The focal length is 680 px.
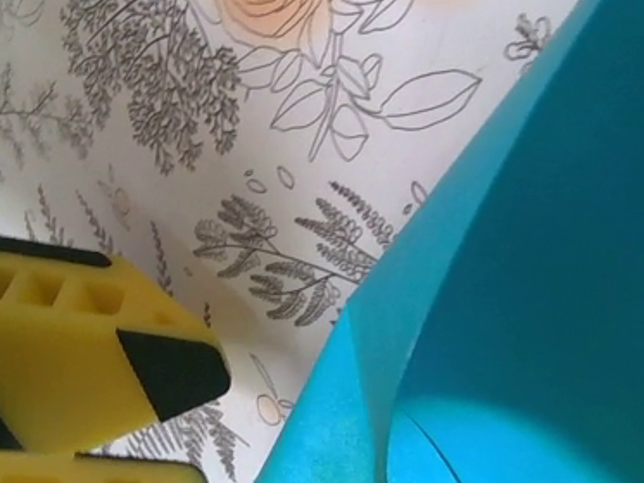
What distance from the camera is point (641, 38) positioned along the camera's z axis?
0.242ft

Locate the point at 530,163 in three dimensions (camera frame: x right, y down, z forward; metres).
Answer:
(0.026, -0.010, 0.083)

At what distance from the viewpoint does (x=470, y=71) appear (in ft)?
0.336

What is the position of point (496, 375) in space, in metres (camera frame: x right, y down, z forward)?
(0.025, 0.019, 0.093)

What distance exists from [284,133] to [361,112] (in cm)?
2.2

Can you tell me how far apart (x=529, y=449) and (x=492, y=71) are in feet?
0.183

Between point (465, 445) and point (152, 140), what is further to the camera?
point (152, 140)

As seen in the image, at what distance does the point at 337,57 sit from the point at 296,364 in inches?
2.65

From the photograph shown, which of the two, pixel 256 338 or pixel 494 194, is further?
pixel 256 338

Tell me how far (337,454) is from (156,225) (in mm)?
97

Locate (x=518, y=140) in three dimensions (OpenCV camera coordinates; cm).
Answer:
(2.5, -1.3, 8.4)

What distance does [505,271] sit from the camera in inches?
3.48

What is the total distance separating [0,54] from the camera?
0.764 ft

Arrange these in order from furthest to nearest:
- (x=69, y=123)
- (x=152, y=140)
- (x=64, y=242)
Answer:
1. (x=64, y=242)
2. (x=69, y=123)
3. (x=152, y=140)

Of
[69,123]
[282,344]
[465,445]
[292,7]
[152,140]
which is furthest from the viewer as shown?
[69,123]

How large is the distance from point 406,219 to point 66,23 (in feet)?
0.421

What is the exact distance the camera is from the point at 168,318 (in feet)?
0.490

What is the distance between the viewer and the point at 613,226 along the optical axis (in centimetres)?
7.9

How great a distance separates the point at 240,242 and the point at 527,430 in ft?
0.270

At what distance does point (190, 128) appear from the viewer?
0.527ft

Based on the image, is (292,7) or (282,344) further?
(282,344)

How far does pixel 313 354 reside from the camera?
145 mm

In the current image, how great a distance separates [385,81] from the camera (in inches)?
4.52
